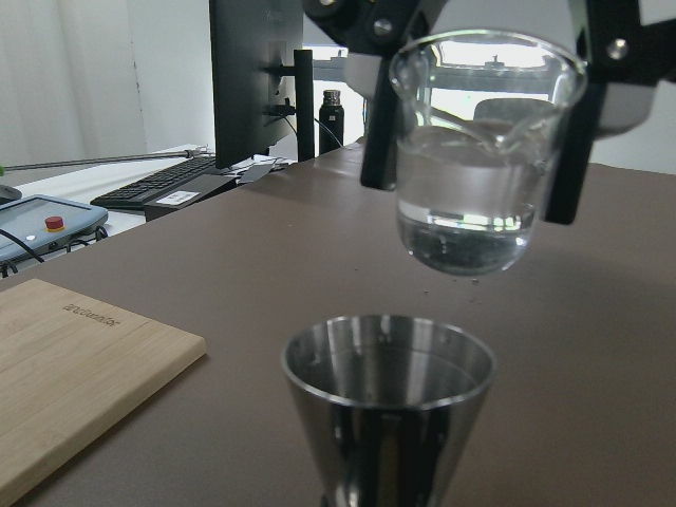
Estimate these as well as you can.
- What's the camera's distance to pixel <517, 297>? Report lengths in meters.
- 0.554 meters, roughly.
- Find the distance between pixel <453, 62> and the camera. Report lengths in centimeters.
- Roughly 14.1 centimeters.
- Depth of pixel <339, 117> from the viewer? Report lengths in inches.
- Maybe 52.4 inches.
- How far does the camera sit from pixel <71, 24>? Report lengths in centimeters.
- The camera is 215.7 centimeters from pixel <71, 24>.
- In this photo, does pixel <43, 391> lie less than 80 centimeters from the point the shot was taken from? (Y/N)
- Y.
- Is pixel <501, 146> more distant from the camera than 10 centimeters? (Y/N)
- Y.
